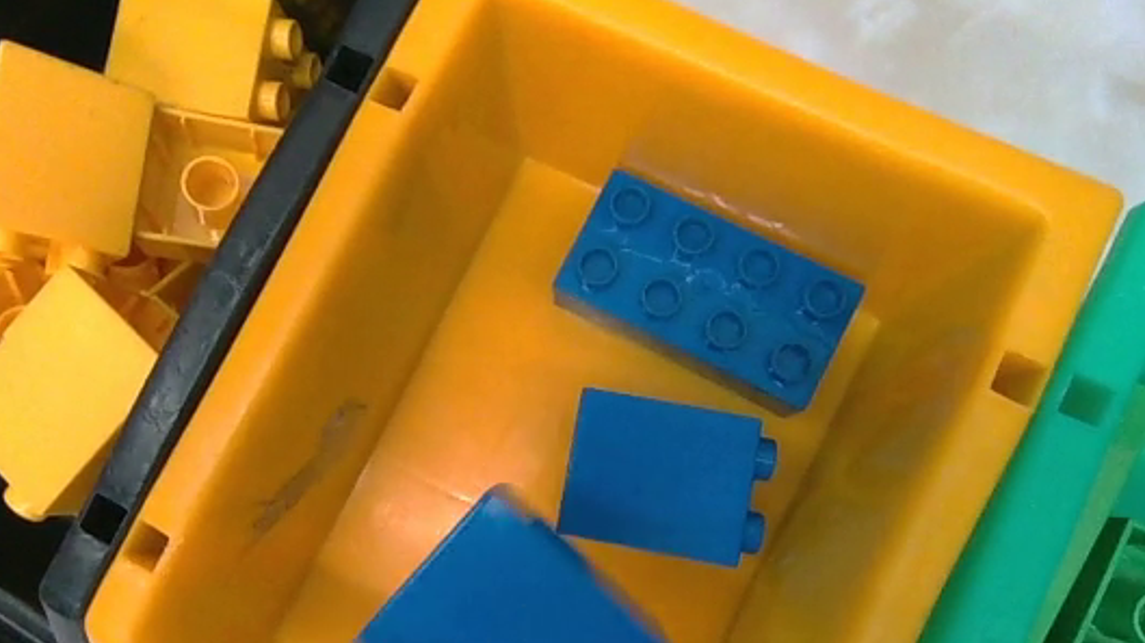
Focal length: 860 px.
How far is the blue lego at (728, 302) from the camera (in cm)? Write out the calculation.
Real size ~ 6.2 cm
Opposite edges: (584, 231), (832, 353)
Apparent size = sqrt((832 - 584)**2 + (353 - 231)**2) = 276 px
Distance from the camera = focal length * real size / apparent size = 860 * 6.2 / 276 = 19.3 cm
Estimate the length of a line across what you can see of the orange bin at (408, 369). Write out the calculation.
Real size ~ 11.9 cm
Opposite edges: (260, 294), (919, 630)
Apparent size = sqrt((919 - 260)**2 + (630 - 294)**2) = 740 px
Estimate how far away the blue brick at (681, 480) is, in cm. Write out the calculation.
Real size ~ 3.8 cm
Opposite edges: (571, 460), (750, 493)
Apparent size = sqrt((750 - 571)**2 + (493 - 460)**2) = 182 px
Distance from the camera = focal length * real size / apparent size = 860 * 3.8 / 182 = 18.0 cm
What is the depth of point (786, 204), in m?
0.17
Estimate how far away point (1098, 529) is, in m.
0.17
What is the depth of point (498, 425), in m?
0.21
